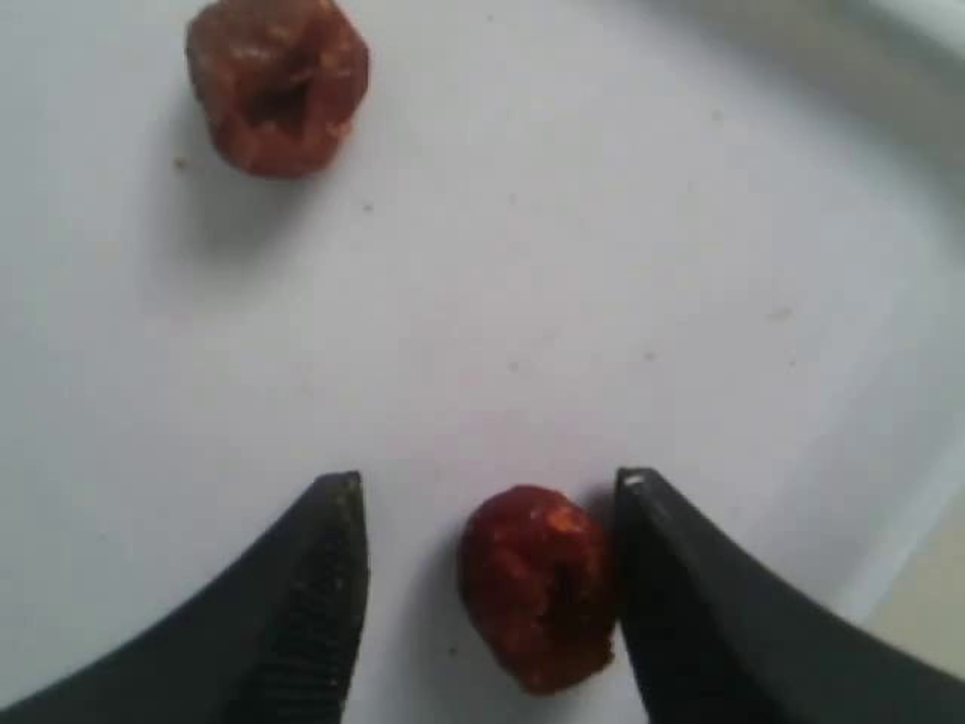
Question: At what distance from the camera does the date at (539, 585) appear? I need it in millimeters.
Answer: about 107 millimeters

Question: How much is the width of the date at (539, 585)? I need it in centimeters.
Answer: about 2.4 centimeters

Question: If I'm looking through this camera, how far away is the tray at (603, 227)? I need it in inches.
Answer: about 4.6 inches

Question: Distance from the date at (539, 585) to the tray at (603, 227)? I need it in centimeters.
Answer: about 5.5 centimeters

